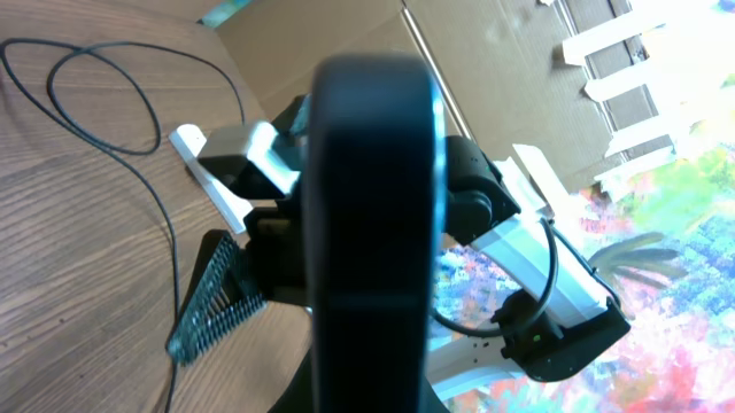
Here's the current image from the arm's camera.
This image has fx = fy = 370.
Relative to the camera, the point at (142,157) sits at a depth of 22 inches.
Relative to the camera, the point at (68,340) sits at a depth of 14 inches.
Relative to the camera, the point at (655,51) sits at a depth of 32 inches.
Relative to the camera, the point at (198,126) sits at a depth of 28 inches.
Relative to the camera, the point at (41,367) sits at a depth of 13 inches.
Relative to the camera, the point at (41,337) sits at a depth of 14 inches.
